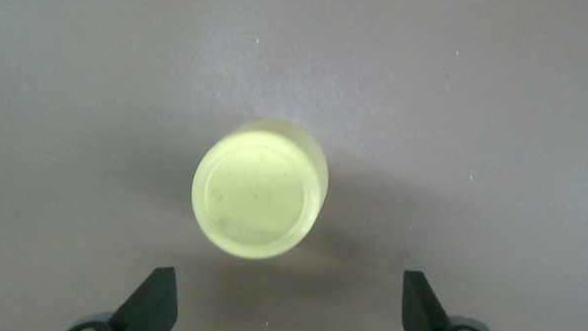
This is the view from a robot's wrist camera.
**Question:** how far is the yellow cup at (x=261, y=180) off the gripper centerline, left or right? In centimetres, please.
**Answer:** Roughly 1.3 centimetres to the left for the yellow cup at (x=261, y=180).

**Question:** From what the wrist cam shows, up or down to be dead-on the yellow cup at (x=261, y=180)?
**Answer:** Shift up.

